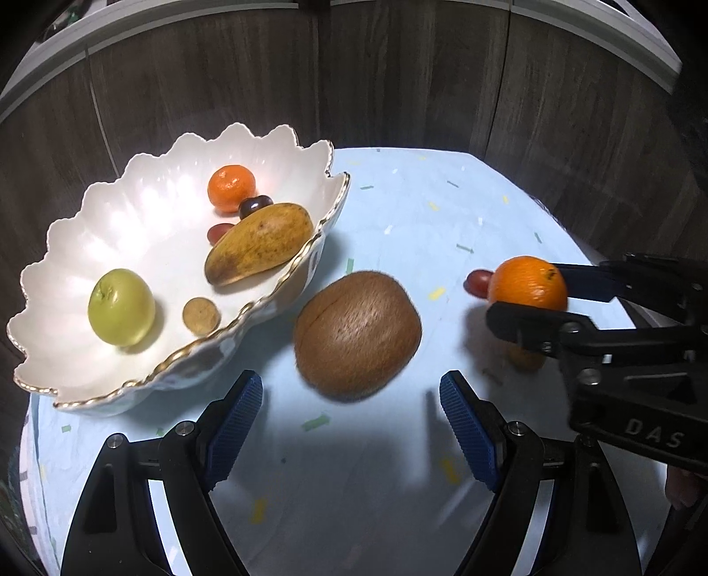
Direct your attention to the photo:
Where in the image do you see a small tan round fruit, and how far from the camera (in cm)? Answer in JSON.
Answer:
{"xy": [202, 315], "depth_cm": 13.8}

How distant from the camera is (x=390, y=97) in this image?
15.32 inches

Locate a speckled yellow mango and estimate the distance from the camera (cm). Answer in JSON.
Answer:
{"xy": [259, 244], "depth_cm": 14.5}

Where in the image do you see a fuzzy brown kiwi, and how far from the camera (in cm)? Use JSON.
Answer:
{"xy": [357, 335], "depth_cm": 11.2}

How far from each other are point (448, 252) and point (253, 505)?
0.710 feet

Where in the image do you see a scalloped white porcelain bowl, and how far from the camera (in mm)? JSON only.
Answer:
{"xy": [146, 386], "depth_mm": 75}

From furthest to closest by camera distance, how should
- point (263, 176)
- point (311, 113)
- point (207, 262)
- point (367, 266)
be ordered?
point (311, 113) > point (263, 176) > point (367, 266) > point (207, 262)

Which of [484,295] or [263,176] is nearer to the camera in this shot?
[484,295]

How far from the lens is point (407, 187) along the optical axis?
0.879ft

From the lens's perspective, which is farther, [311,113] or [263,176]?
[311,113]

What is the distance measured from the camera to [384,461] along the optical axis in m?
0.12

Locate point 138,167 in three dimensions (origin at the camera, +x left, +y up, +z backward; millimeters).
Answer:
(231, 146, -202)

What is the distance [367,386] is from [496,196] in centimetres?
26.9

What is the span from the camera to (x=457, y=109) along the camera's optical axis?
1.082ft

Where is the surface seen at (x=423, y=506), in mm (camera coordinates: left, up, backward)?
(-35, -98, -100)

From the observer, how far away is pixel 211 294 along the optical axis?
6.61 inches

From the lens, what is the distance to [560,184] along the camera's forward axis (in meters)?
0.29

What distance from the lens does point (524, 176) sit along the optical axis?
32.8 cm

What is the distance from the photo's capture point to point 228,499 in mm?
99

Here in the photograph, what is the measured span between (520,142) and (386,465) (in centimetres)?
43.7

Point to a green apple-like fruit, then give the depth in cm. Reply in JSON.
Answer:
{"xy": [122, 307], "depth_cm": 11.5}

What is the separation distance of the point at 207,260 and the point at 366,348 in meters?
0.12
